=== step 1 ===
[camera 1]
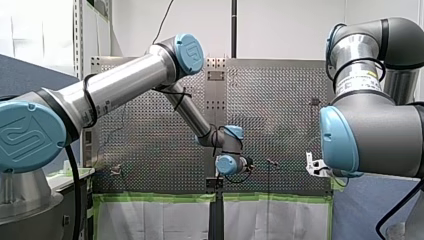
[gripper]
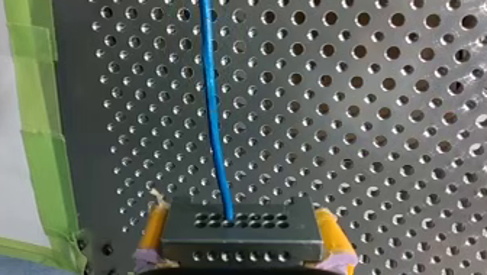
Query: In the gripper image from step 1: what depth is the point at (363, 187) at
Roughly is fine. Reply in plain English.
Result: Maybe 32 cm.
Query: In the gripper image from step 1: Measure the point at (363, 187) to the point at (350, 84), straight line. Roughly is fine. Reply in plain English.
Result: 8 cm
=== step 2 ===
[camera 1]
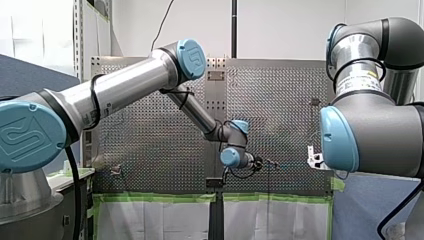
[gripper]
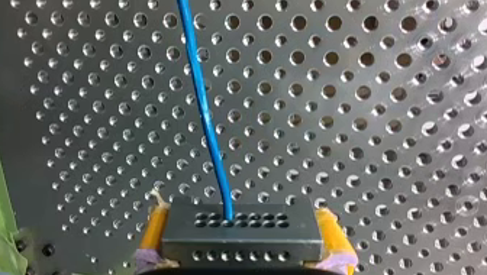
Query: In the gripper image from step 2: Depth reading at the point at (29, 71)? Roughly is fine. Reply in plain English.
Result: That's 31 cm.
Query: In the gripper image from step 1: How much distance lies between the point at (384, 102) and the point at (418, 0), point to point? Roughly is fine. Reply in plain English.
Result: That's roughly 6 cm.
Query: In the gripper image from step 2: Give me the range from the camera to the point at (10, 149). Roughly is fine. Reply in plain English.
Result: The camera is 34 cm from the point at (10, 149).
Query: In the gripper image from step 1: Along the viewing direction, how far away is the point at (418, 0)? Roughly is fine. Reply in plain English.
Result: The point at (418, 0) sits about 27 cm away.
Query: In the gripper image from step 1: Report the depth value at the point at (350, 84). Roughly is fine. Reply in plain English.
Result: Somewhere near 29 cm.
